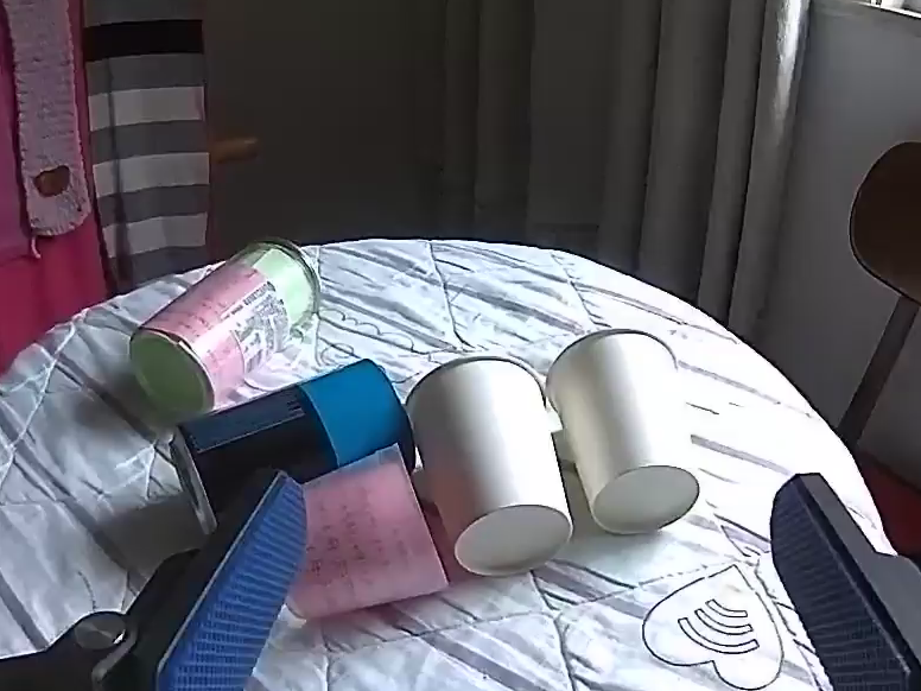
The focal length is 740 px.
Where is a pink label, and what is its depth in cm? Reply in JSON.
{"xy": [235, 318], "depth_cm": 39.9}
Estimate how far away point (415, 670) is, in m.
0.261
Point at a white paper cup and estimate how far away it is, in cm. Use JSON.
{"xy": [478, 420], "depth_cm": 31.6}
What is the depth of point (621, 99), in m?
1.016
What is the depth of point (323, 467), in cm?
31.5
